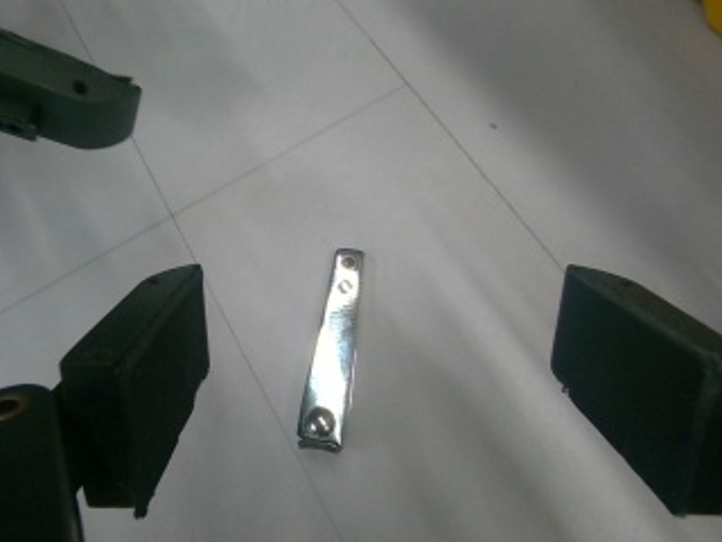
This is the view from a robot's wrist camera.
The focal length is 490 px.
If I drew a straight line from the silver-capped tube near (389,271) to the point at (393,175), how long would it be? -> not in frame
